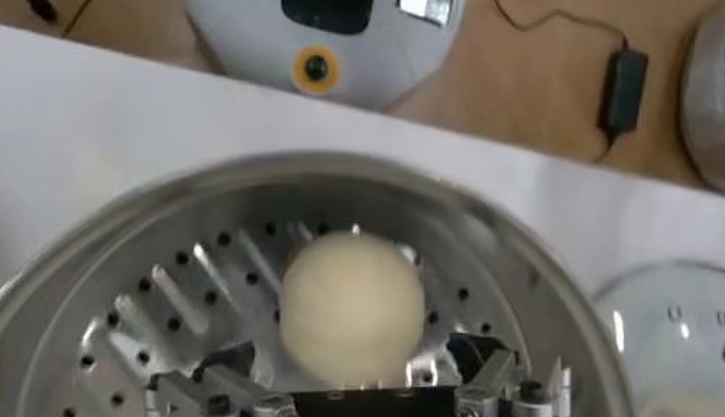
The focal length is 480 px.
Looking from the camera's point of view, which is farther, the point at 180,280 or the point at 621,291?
the point at 621,291

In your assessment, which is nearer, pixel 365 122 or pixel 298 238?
pixel 298 238

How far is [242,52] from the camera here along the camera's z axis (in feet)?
3.038

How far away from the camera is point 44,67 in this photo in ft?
1.124

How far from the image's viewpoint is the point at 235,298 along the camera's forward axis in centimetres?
24.1

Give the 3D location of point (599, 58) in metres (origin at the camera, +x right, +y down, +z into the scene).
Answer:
(0.632, -0.398, 1.343)

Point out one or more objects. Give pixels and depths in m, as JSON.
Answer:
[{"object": "tray", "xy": [151, 339], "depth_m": 0.231}]

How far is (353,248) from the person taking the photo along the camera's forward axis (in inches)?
8.64

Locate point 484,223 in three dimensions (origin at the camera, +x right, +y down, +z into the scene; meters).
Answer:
(0.051, 0.007, 0.207)

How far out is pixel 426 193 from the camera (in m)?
0.196

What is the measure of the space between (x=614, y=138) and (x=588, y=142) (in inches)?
3.31

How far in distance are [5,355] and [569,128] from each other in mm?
1363

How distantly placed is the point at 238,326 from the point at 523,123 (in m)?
1.181

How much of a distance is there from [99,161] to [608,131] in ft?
4.324

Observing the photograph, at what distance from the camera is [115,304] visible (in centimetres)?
22.6

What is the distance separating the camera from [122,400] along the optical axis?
230mm

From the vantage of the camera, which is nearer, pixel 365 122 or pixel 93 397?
pixel 93 397

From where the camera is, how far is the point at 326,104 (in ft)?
1.304
